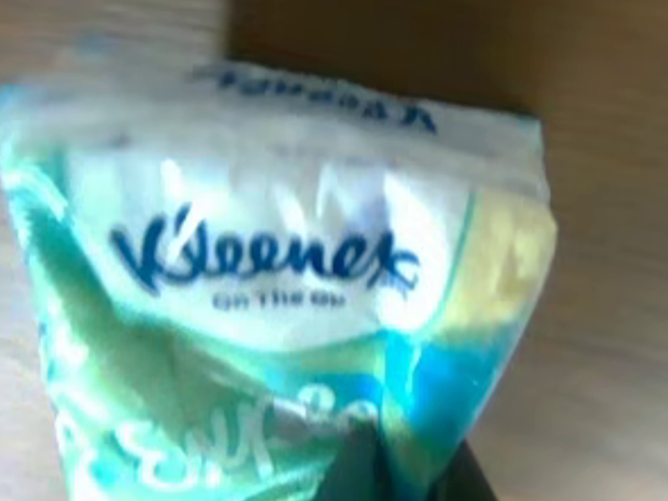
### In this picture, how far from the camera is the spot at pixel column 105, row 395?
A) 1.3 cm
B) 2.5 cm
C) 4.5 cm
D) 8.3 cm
D)

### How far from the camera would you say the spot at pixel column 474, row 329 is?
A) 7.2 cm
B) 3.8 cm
A)

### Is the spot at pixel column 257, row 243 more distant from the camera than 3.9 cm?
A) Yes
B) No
A)

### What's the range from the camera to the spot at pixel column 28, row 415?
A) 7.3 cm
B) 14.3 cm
B)

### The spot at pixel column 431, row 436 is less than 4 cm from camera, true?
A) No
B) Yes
A)

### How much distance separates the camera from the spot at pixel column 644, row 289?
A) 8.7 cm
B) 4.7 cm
A)

